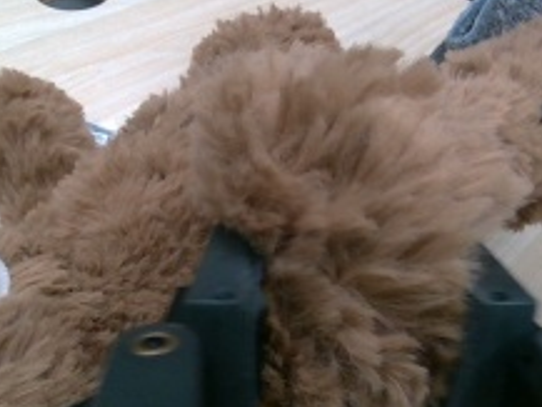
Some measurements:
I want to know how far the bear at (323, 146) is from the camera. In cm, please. 9.0 centimeters.
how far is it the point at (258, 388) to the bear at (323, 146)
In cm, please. 4.0 centimeters.
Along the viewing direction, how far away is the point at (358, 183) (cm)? 8.8 centimeters.
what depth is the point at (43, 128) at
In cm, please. 20.1 centimeters.
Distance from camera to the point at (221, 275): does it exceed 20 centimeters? No.
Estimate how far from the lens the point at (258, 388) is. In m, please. 0.079 meters.
